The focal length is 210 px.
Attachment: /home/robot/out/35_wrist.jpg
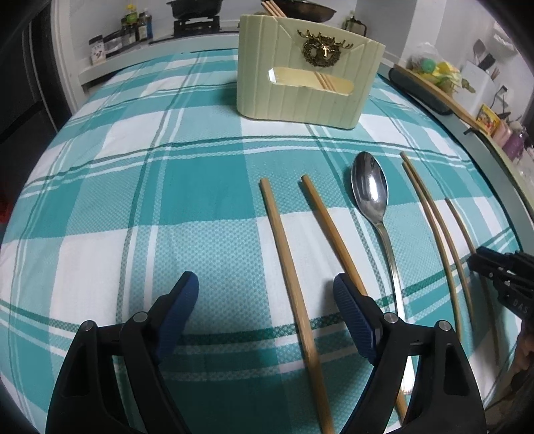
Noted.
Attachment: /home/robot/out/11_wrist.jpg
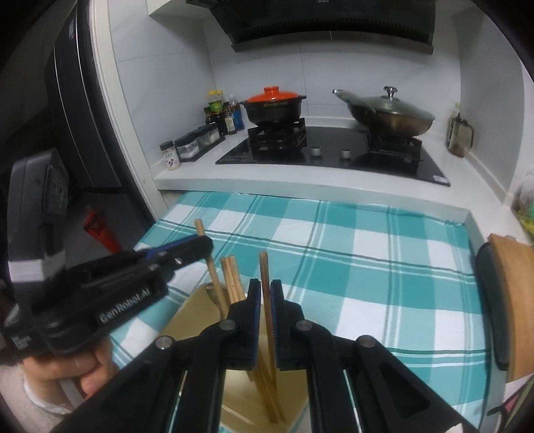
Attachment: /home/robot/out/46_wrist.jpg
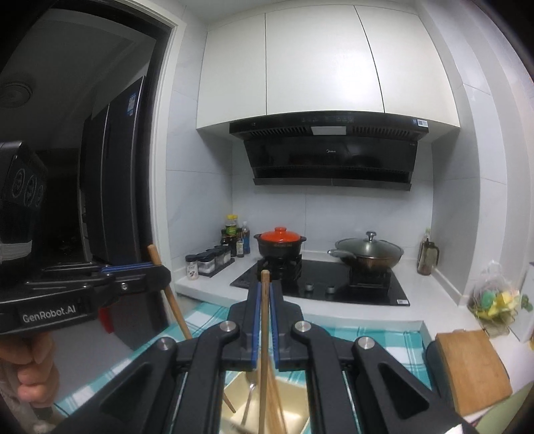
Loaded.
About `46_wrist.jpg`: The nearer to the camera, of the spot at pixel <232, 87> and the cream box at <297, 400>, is the cream box at <297, 400>.
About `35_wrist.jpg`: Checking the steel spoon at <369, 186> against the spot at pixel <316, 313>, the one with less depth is the spot at pixel <316, 313>.
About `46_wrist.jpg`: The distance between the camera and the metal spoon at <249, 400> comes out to thirty-one centimetres.
